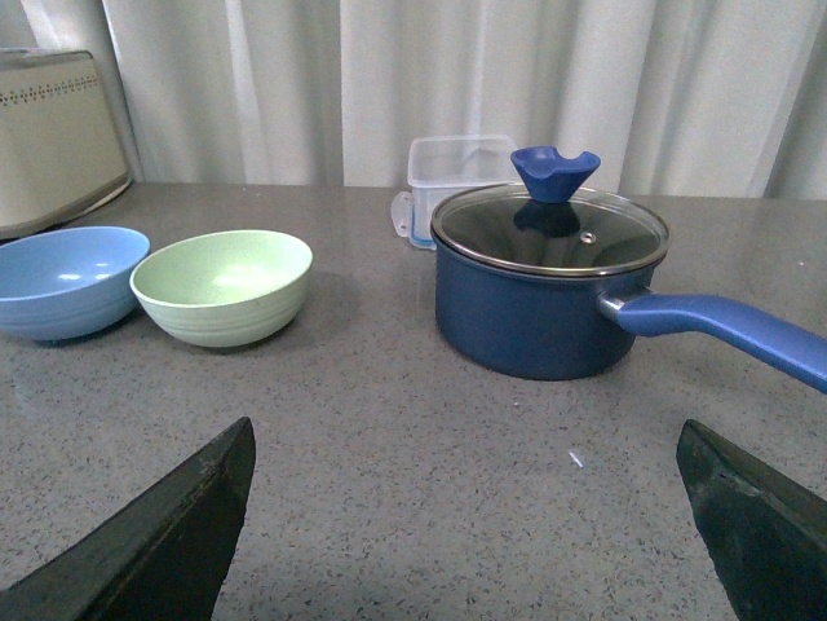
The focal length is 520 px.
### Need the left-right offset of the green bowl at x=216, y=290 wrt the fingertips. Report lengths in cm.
left 18

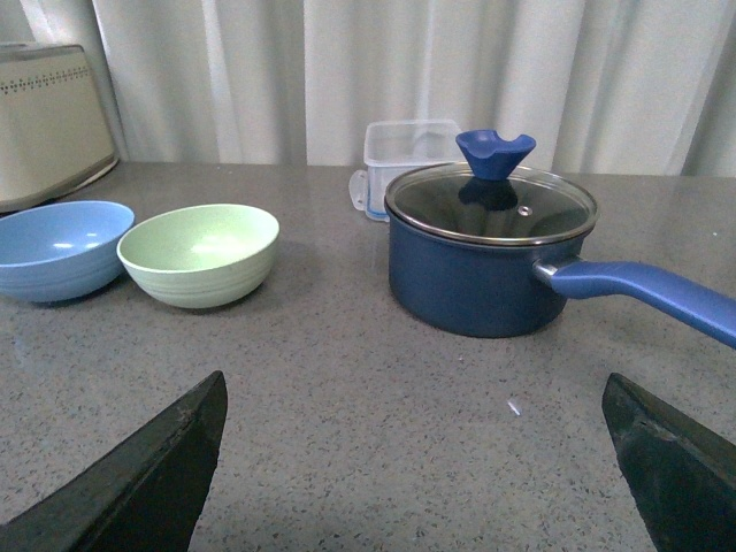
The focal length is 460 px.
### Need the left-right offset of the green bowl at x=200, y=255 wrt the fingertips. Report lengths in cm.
left 18

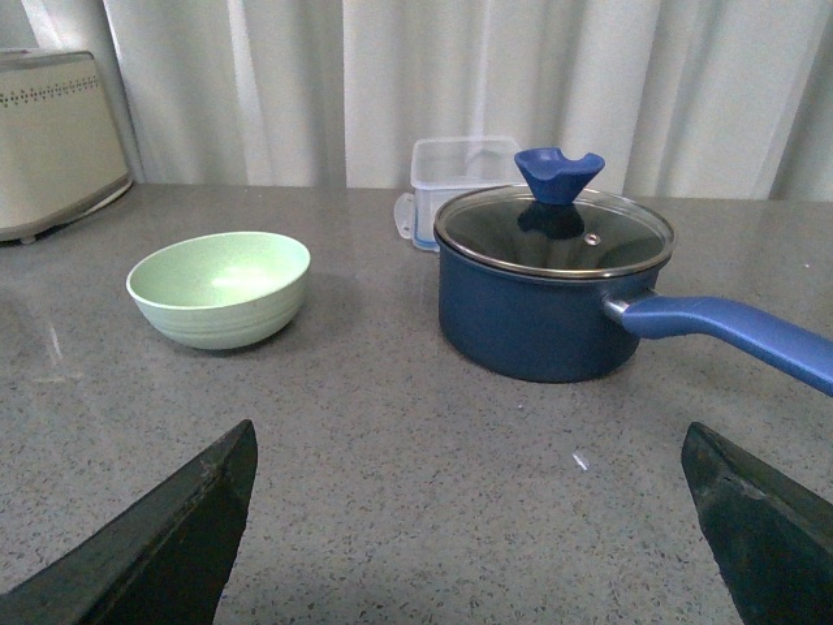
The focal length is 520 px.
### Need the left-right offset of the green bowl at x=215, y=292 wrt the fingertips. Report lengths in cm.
left 18

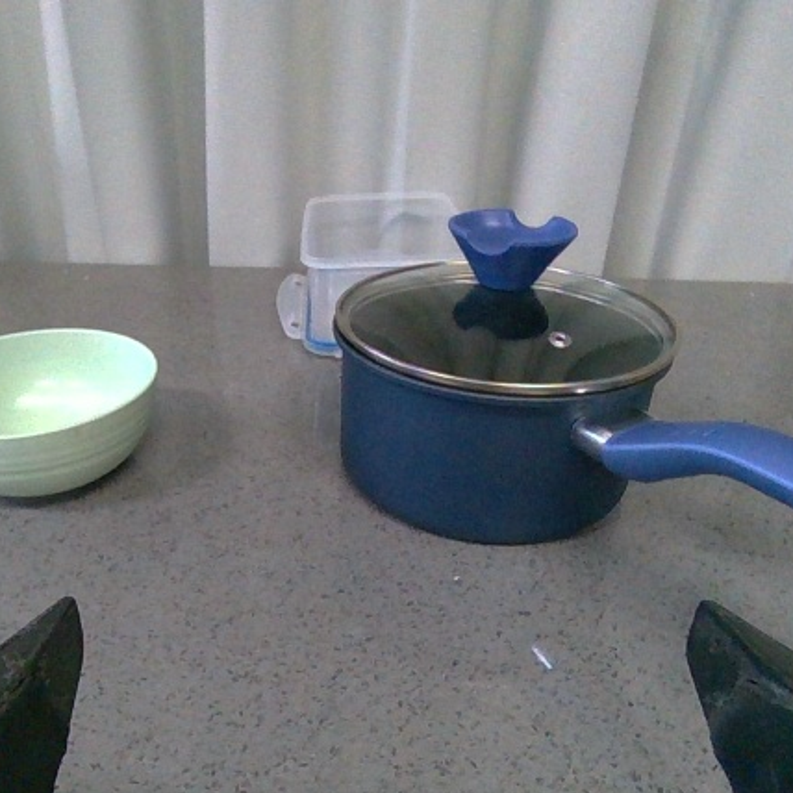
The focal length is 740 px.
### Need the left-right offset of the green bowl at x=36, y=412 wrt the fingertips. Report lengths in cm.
left 18

